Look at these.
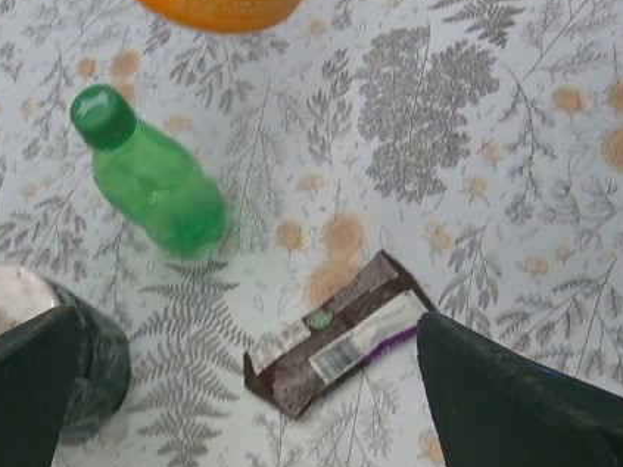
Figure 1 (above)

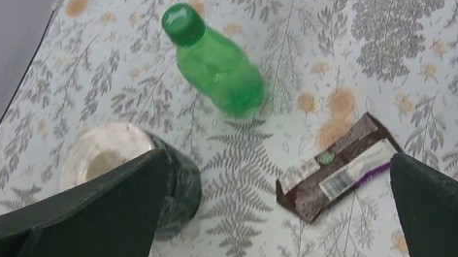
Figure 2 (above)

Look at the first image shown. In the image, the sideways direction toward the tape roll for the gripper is left.
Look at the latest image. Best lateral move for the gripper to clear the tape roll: right.
